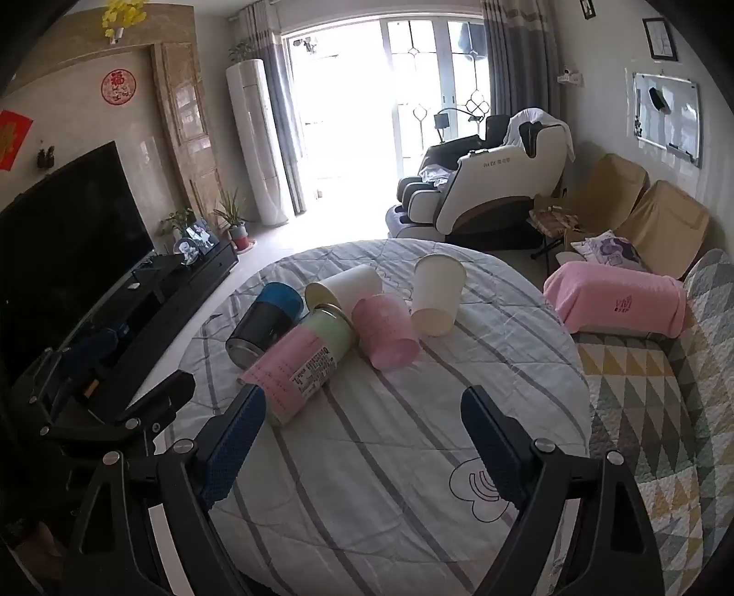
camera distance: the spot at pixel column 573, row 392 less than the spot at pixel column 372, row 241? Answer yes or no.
yes
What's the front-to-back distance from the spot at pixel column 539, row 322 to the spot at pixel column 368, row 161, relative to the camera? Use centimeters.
245.9 cm
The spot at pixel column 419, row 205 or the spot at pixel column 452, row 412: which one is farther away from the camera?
the spot at pixel column 419, row 205
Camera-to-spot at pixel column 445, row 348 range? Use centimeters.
32.1 cm
